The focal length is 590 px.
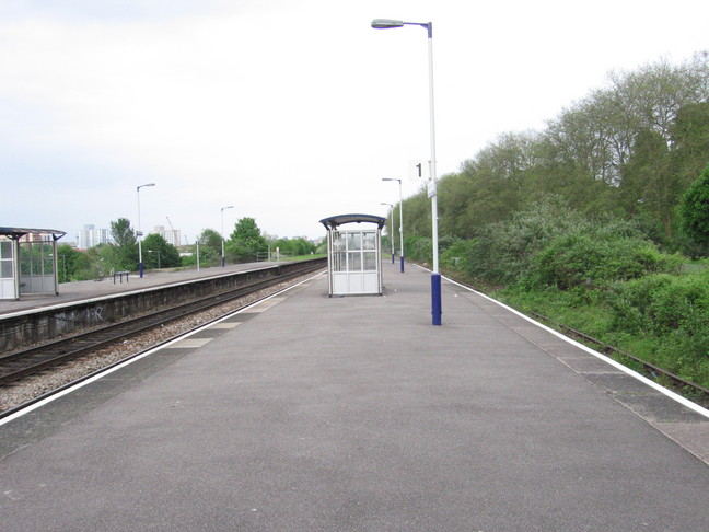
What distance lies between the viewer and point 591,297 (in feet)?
51.8

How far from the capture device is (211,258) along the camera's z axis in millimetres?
74812

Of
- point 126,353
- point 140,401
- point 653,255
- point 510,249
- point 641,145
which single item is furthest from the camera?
point 641,145

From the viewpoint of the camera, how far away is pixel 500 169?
4891 cm

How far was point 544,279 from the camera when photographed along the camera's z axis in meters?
19.3

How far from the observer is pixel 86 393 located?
7.34 m

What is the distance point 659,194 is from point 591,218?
4019 millimetres

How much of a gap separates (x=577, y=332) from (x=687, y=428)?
262 inches

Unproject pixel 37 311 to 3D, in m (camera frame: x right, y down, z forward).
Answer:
(-7.53, 1.08, 13.94)

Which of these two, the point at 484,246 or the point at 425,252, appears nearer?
the point at 484,246

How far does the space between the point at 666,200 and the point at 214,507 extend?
1345 inches

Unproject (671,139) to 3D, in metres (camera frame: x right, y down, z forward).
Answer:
(17.25, -6.88, 31.91)

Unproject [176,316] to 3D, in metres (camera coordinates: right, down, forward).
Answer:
(-5.55, 1.59, 18.30)

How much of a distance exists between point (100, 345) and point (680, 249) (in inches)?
1313

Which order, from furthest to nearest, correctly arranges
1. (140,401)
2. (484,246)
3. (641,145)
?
(641,145)
(484,246)
(140,401)

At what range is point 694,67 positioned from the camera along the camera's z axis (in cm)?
3095

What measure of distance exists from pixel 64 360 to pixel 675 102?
31.8 metres

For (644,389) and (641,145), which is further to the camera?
(641,145)

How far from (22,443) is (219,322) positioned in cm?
976

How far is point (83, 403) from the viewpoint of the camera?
22.5 feet

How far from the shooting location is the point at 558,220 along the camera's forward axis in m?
23.2

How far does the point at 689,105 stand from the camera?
98.1 feet
